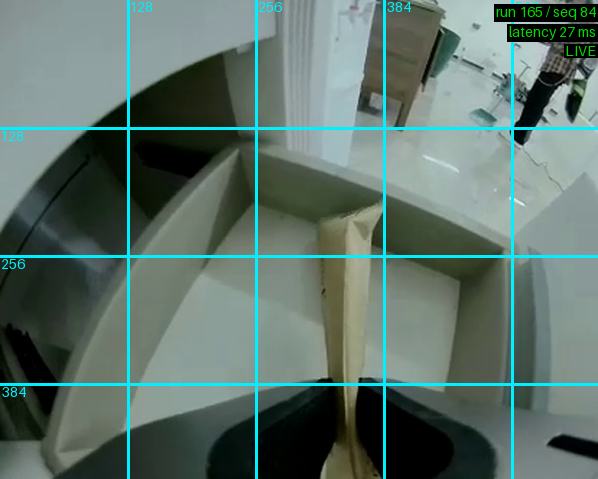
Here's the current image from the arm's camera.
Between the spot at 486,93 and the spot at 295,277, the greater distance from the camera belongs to the spot at 486,93.
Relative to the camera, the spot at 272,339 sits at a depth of 14.6 centimeters.
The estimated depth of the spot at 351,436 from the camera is 8.0 centimeters.
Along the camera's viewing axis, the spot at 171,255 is 13.9 centimeters out.
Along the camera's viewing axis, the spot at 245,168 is 18.2 centimeters out.
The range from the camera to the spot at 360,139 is 118.0 centimeters.
